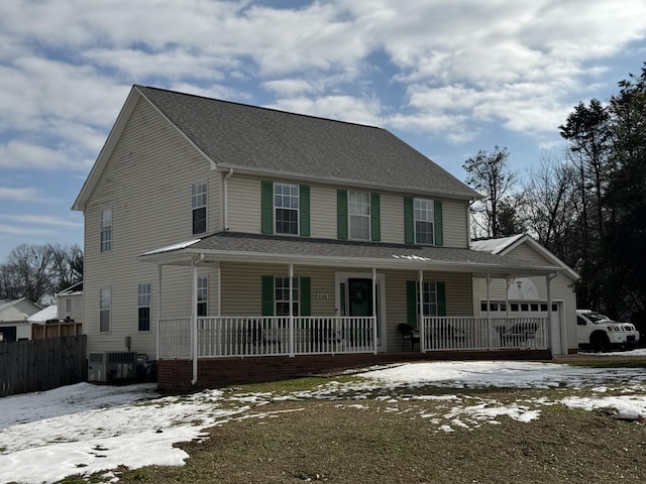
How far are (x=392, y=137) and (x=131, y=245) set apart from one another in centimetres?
1048

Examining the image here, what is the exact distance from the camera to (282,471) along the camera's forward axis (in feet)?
30.5

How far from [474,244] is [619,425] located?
22.7 m

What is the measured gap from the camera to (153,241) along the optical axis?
23.6 metres

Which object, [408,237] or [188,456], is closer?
[188,456]

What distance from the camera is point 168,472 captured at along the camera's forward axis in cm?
904

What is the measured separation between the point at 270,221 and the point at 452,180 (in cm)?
758

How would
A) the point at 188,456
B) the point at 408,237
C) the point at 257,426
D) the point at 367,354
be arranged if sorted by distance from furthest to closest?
the point at 408,237 > the point at 367,354 > the point at 257,426 > the point at 188,456

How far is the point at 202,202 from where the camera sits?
71.7 ft

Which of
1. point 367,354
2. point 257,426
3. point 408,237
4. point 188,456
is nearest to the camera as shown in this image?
point 188,456

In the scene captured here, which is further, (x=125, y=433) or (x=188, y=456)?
(x=125, y=433)

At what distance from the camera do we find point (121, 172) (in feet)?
83.9

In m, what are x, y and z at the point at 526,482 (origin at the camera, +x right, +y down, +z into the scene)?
(2.35, 2.79, 9.30)

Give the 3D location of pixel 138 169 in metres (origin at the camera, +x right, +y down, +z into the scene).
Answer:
(-5.67, -2.22, 24.72)

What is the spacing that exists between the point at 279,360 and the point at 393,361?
131 inches

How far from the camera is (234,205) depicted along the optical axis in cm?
2120

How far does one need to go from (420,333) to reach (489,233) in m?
30.6

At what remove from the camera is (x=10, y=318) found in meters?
60.4

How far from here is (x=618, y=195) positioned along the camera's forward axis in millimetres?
21922

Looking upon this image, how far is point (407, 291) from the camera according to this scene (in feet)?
79.5

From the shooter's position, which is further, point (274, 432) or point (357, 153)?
point (357, 153)

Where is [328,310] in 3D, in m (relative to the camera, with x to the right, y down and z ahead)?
(0.16, 1.91, 22.58)

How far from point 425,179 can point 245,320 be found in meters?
8.47
